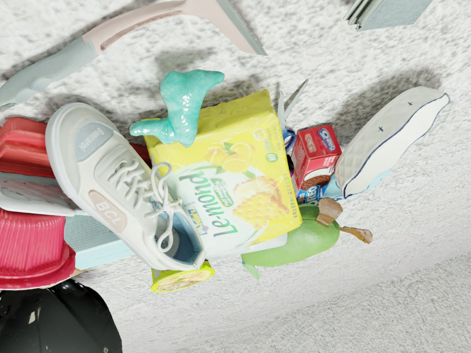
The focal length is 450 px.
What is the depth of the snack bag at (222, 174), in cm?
59.3
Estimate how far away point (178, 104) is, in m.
0.45
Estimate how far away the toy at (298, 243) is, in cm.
80.2
